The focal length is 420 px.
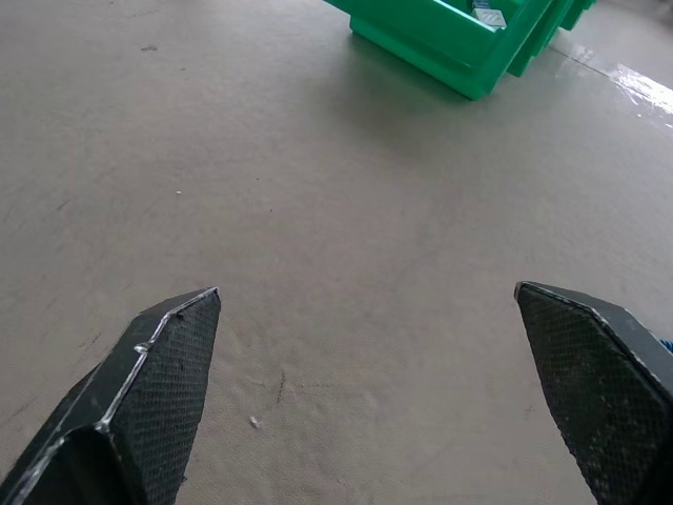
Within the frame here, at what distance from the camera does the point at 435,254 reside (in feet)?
0.586

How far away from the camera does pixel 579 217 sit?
0.658ft

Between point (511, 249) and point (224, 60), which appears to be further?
point (224, 60)

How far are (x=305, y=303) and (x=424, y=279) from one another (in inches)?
1.97

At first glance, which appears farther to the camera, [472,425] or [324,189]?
[324,189]

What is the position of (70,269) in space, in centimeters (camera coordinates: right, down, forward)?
(-9.7, 0.6, 15.4)

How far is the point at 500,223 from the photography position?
7.58 inches

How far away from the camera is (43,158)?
0.183 meters

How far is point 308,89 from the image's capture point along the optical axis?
0.771 feet

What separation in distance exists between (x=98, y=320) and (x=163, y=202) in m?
0.057

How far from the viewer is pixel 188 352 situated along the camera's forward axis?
82 millimetres

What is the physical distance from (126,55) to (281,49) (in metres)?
0.089

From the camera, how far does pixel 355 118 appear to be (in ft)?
0.741

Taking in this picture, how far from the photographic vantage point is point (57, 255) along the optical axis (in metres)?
0.157

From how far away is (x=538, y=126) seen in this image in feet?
0.790

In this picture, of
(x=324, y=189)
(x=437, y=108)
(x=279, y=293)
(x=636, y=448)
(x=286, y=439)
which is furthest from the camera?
(x=437, y=108)

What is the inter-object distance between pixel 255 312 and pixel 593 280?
0.144m

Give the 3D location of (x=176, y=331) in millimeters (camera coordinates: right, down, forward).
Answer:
(-28, 14, 76)

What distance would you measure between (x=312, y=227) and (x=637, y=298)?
0.466ft

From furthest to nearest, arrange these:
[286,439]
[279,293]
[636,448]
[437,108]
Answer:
[437,108] → [279,293] → [286,439] → [636,448]

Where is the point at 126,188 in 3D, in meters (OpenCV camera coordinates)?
(-0.088, -0.028, 0.180)

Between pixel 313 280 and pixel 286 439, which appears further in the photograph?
pixel 313 280

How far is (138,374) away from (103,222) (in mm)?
126
